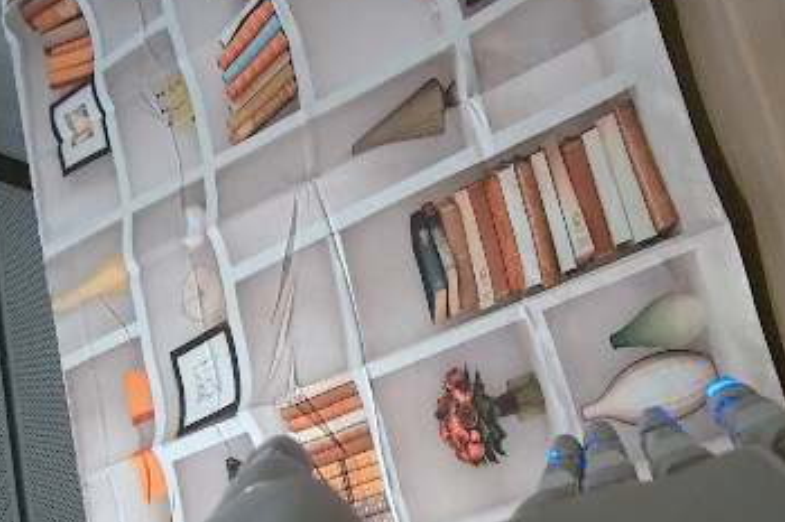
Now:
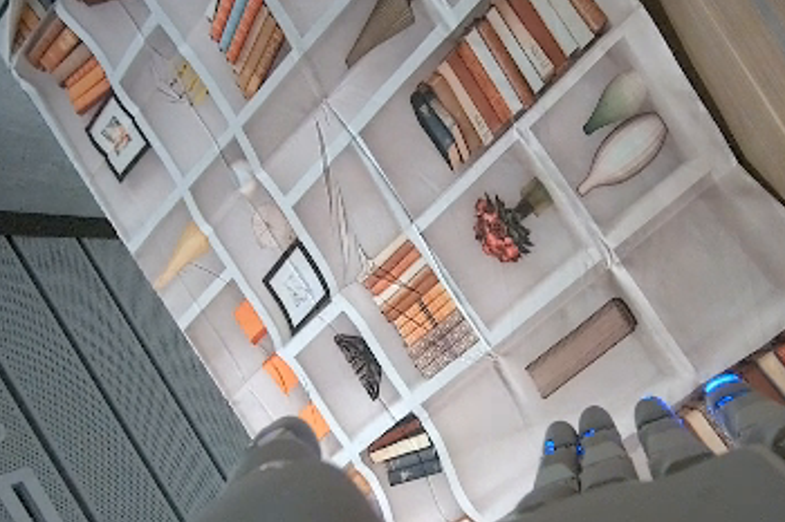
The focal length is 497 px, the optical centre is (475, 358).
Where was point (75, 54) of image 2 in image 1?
[71, 26]
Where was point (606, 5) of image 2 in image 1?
[682, 205]
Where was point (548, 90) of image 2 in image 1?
[579, 276]
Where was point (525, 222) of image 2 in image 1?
[503, 422]
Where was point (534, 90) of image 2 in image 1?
[562, 269]
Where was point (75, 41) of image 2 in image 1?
[75, 12]
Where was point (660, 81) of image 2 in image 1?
[726, 321]
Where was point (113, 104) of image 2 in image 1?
[88, 91]
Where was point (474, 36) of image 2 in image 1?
[509, 176]
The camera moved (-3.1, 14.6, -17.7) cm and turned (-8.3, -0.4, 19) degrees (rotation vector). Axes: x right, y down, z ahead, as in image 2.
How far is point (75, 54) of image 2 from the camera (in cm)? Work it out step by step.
In image 1: (71, 26)
Lens distortion: small, but non-square pixels can throw off triangulation
Estimated depth ~ 84.6 cm
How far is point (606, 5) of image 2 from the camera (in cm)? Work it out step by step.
In image 1: (682, 205)
Lens distortion: small, but non-square pixels can throw off triangulation
Estimated depth ~ 60.0 cm
